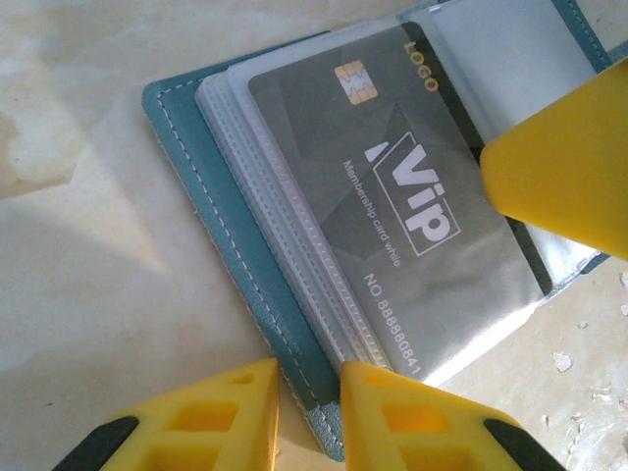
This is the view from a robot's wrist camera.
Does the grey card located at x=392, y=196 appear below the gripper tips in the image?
No.
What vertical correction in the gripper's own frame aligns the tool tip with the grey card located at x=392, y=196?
It's 3.8 centimeters up.
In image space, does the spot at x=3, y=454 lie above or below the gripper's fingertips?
The spot at x=3, y=454 appears below the gripper's fingertips in the photo.
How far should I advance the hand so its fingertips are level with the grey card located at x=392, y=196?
About 2.5 centimeters.
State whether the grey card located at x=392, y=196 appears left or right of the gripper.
It's right for the grey card located at x=392, y=196.
